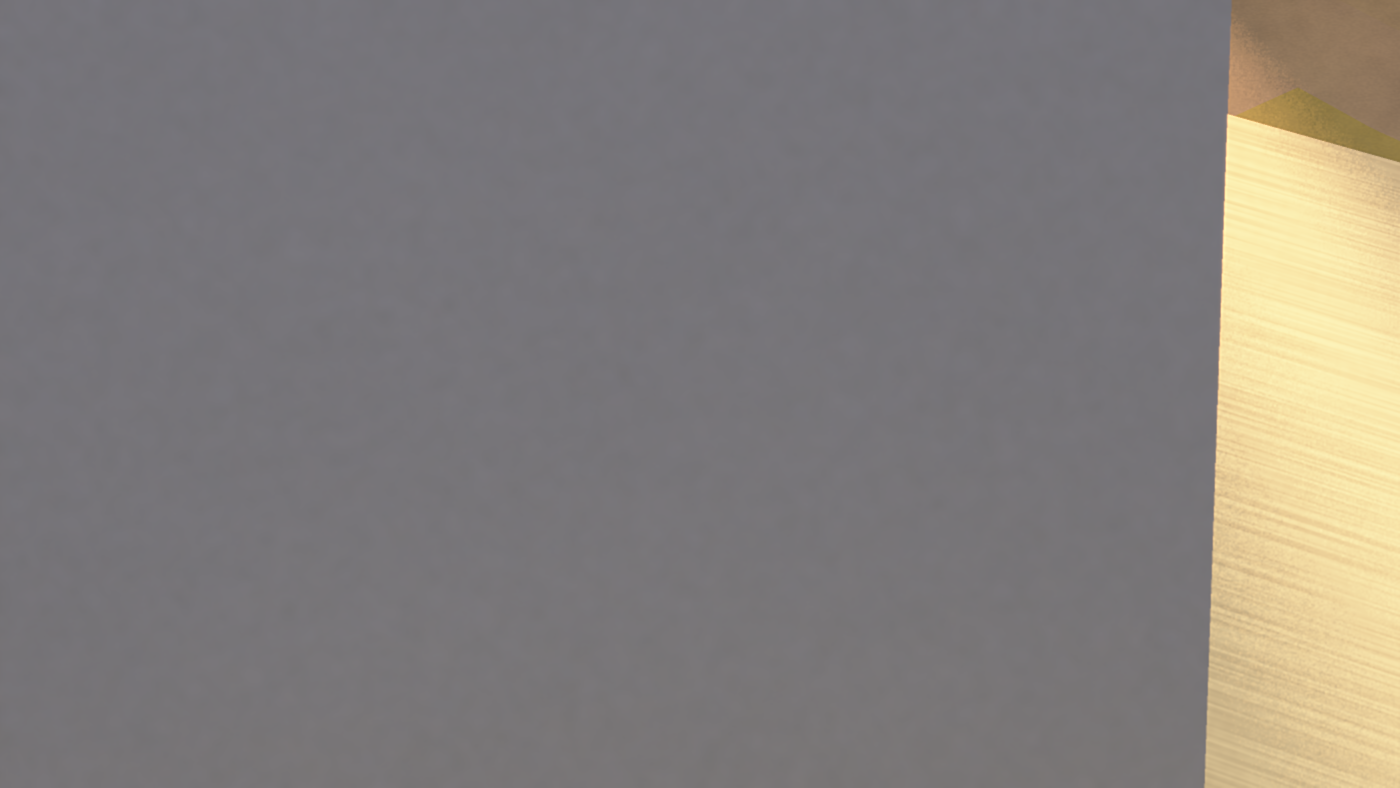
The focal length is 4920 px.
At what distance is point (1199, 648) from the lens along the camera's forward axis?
70.8 centimetres

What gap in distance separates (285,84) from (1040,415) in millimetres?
118

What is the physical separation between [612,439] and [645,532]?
17mm

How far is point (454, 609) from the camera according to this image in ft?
2.26

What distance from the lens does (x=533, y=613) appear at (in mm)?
690

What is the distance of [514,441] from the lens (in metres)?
0.67

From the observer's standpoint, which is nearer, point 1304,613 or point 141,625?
point 141,625

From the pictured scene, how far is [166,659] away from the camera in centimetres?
68.7

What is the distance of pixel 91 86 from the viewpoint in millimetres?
636

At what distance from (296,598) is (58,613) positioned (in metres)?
0.03

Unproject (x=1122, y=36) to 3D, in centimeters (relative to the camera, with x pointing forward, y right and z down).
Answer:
(65.1, 5.6, -4.7)

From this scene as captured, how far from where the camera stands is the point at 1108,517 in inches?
27.30

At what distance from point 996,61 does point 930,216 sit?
2.5 centimetres

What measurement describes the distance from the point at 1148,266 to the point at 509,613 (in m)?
0.10

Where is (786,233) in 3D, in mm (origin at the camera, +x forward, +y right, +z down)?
(661, 12, -22)

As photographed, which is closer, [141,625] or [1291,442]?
[141,625]

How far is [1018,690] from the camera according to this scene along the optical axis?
27.88 inches

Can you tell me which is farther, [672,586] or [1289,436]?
[1289,436]

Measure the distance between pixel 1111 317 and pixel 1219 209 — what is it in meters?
0.02

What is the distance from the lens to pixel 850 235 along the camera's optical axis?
0.66 metres

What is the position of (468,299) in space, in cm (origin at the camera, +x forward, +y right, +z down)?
(66.1, -3.1, -1.3)
